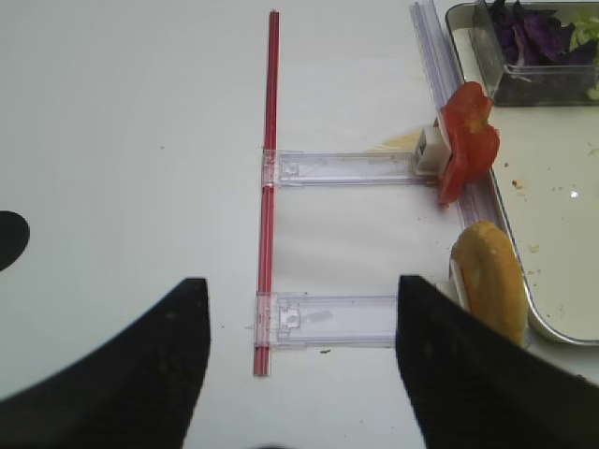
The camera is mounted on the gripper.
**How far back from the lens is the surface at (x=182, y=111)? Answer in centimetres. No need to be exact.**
45 centimetres

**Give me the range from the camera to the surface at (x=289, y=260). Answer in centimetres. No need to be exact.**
36 centimetres

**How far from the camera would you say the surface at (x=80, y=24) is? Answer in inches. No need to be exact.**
21 inches

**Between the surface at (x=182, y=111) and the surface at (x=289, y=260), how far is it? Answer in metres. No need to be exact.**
0.19 metres

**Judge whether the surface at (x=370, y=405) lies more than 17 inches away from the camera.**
no

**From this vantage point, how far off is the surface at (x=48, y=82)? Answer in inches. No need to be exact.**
19 inches

